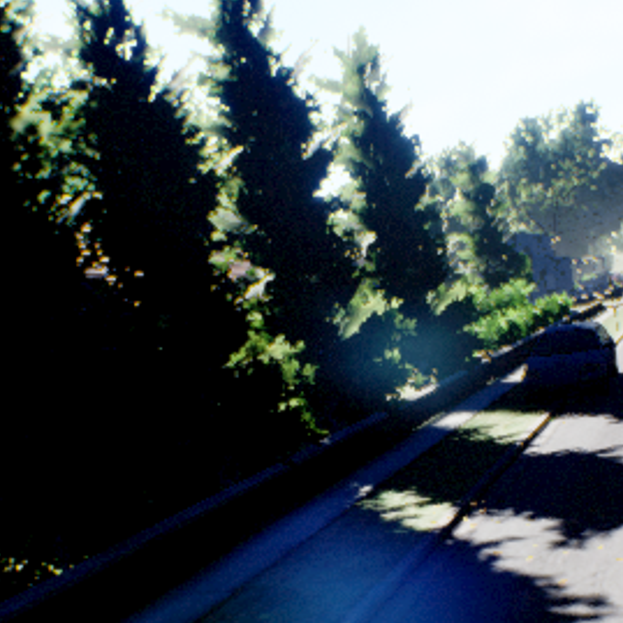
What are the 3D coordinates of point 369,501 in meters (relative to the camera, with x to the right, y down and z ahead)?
(0.93, 3.02, 11.43)

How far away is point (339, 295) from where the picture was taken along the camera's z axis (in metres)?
18.1

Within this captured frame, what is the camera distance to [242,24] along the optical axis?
1730 centimetres

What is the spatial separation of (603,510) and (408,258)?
50.6ft

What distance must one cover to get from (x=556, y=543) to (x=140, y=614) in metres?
4.97

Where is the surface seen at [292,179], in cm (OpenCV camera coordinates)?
(-31, -275, 1733)

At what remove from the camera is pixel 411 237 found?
22.7 meters

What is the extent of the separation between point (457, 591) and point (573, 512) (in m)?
2.44

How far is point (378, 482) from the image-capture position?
12.7 m

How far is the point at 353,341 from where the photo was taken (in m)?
17.1

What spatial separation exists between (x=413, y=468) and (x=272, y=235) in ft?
21.7

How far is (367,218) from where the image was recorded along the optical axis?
73.4 ft

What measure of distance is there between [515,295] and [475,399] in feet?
62.1

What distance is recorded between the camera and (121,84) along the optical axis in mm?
13906

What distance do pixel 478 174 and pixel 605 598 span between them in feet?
210

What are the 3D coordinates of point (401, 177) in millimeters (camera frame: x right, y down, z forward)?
(2868, -3922, 23704)

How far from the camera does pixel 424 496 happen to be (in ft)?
35.7

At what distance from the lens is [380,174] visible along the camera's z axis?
74.0 ft
